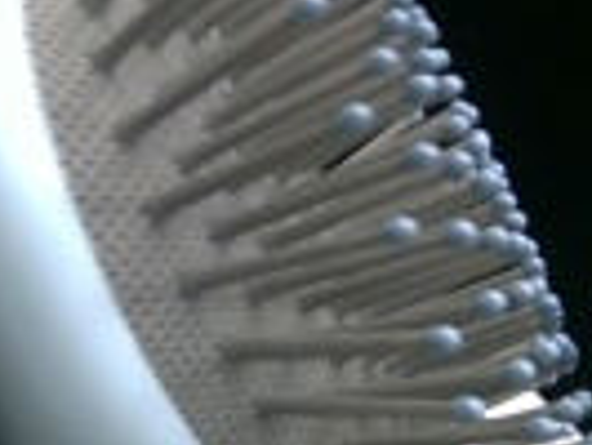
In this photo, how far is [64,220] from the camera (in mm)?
76

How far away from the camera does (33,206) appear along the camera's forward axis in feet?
0.224

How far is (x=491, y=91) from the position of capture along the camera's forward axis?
4.892 feet

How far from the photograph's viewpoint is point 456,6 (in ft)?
5.059

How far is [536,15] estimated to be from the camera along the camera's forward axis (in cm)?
144.5

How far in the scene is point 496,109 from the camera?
1.485 metres

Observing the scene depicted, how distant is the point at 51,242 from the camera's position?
0.070 metres

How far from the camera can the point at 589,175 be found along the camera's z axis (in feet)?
4.523
